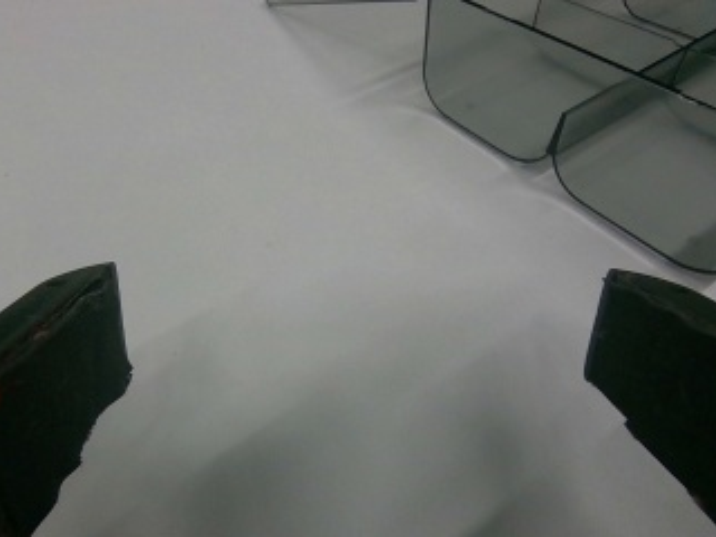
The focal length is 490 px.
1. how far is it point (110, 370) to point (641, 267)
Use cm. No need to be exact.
14 centimetres
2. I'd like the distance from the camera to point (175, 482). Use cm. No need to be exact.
11 centimetres
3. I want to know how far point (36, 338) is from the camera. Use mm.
62 millimetres
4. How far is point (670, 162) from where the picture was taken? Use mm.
156 millimetres
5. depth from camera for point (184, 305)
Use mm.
140 millimetres
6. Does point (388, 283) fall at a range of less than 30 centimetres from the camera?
yes
